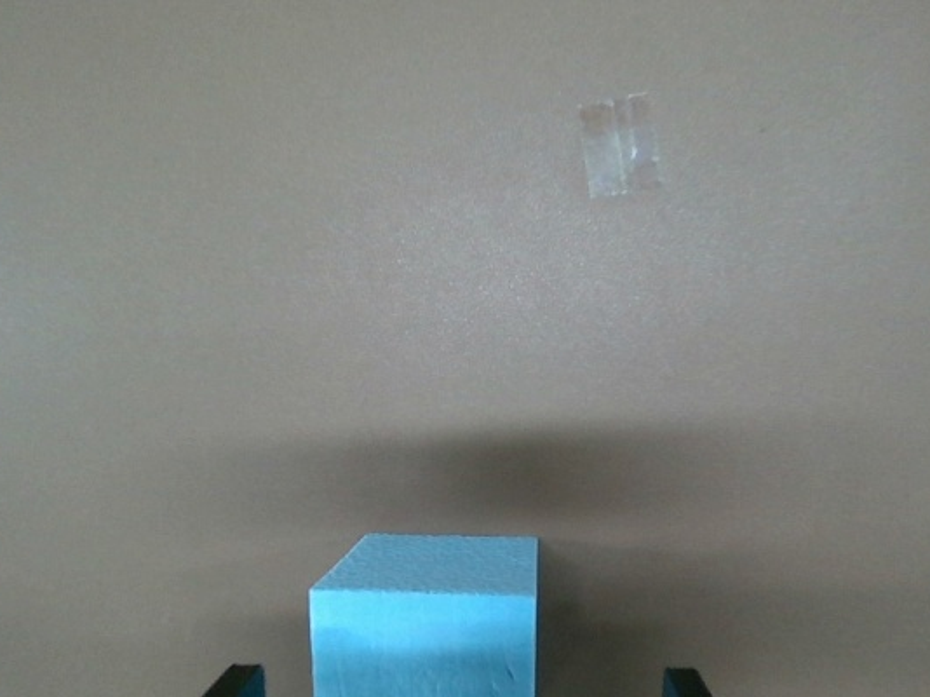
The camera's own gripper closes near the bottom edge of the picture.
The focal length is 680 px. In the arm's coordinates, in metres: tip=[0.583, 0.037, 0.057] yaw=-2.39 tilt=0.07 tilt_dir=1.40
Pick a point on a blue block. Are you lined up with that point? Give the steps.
Blue block: pixel (425, 689)
Where the gripper would land: (471, 659)
Offset right in the image ≈ -0.012 m
Offset up in the image ≈ -0.008 m
Image right, in the arm's axes = (cos(yaw), sin(yaw)) = (cos(-2.39), sin(-2.39)) = (-0.731, -0.683)
Image up, in the arm's axes = (-sin(yaw), cos(yaw)) = (0.683, -0.731)
Move = offset right × image right + offset up × image up = -0.012 × (-0.731, -0.683) + (-0.008) × (0.683, -0.731) = (0.003, 0.014) m
Target = tip + move = (0.583, 0.037) + (0.003, 0.014) = (0.586, 0.051) m
Length of the move = √(0.003² + 0.014²) = 0.014 m
Lined up (within 0.02 m)? 0.014 < 0.02, so yes
